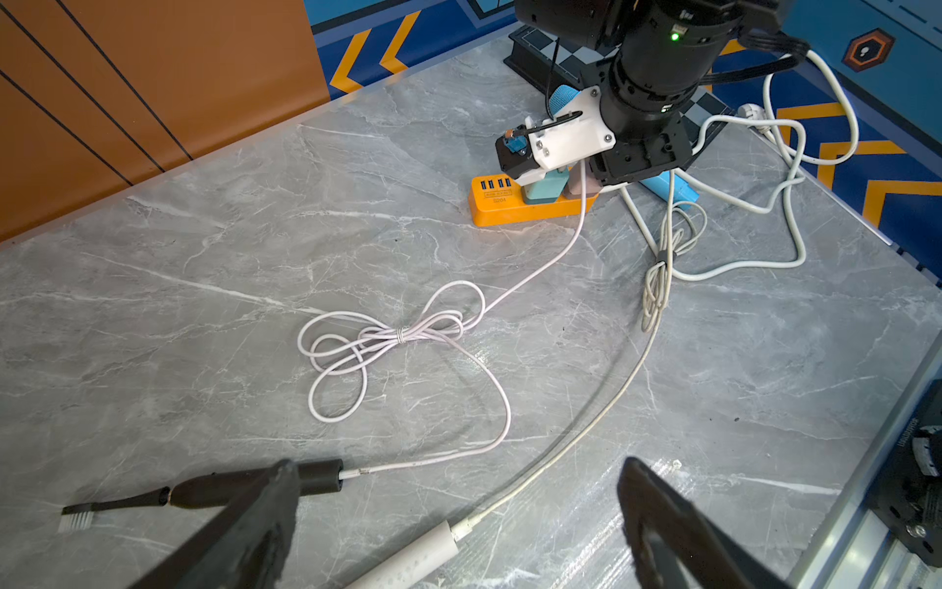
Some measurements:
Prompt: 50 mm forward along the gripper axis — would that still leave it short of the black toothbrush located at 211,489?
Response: Yep

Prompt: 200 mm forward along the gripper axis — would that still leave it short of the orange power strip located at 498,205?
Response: Yep

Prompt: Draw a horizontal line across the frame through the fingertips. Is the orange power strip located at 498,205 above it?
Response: Yep

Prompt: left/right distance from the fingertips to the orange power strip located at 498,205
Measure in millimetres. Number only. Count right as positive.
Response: +45

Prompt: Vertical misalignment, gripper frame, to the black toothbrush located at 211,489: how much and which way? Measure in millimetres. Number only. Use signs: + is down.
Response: +174

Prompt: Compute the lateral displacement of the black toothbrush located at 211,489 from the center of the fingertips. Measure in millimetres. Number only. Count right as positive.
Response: -207

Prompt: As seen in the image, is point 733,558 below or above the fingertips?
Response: Below

